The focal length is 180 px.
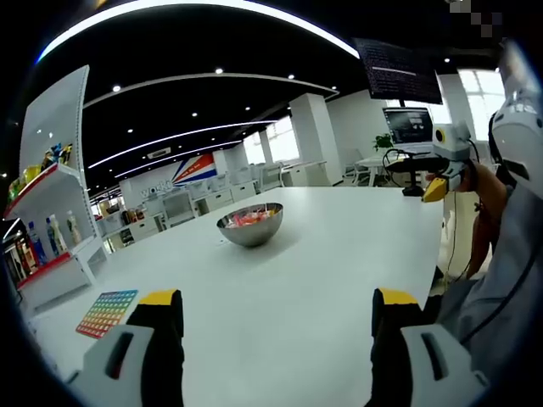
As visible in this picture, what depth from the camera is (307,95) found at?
12.749 feet

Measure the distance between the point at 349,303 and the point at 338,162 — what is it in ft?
15.775

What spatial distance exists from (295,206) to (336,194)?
0.708ft

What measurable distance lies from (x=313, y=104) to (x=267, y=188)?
2.747m

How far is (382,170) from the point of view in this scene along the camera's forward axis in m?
2.270

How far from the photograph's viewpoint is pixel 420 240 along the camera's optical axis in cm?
30.7

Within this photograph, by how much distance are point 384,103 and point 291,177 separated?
3.403m

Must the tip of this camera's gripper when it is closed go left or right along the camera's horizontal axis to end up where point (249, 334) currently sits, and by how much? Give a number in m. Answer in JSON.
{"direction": "left", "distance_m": 0.040}

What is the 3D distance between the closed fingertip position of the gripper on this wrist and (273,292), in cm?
21.0

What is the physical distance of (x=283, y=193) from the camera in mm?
1175

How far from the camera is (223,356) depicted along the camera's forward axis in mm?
175

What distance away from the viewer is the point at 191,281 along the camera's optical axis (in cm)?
37.9

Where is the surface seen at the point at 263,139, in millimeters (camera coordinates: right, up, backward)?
(-487, 2295, -5791)

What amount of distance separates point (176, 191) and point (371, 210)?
2266 millimetres

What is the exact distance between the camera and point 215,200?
2.447 metres

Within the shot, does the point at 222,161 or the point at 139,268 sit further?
the point at 222,161

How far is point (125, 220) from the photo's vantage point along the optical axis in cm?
180.1

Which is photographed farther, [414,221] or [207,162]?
[207,162]

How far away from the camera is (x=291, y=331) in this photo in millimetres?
210

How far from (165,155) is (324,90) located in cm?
578.0

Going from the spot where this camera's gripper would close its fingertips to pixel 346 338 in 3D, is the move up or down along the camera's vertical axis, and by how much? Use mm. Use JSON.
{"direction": "down", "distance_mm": 120}

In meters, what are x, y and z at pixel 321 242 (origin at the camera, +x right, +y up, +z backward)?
(0.113, -0.092, -0.442)

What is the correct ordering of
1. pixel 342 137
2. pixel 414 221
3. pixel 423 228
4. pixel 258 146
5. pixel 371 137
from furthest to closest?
pixel 258 146 > pixel 342 137 > pixel 371 137 > pixel 414 221 > pixel 423 228

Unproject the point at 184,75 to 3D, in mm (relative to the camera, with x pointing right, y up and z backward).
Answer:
(-1444, 2043, -1923)

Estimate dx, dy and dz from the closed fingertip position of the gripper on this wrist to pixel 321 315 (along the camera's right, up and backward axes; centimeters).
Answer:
(6.8, -11.1, -10.0)

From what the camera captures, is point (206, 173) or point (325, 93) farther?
point (206, 173)

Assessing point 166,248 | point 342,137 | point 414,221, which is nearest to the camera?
point 414,221
